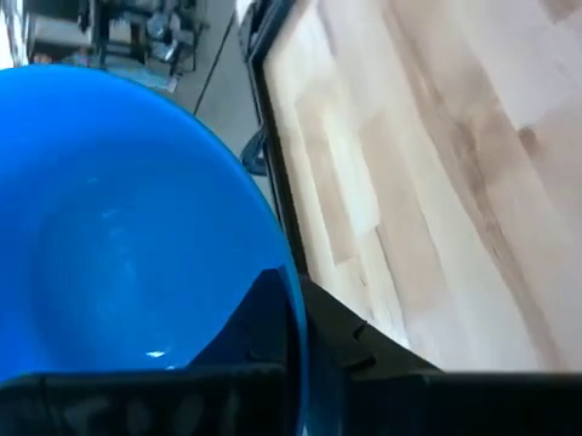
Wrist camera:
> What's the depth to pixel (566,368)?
0.236 metres
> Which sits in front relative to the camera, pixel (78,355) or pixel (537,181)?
pixel (78,355)
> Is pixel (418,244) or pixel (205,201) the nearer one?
pixel (205,201)
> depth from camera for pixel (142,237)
0.125 metres
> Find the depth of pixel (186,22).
3.931 metres
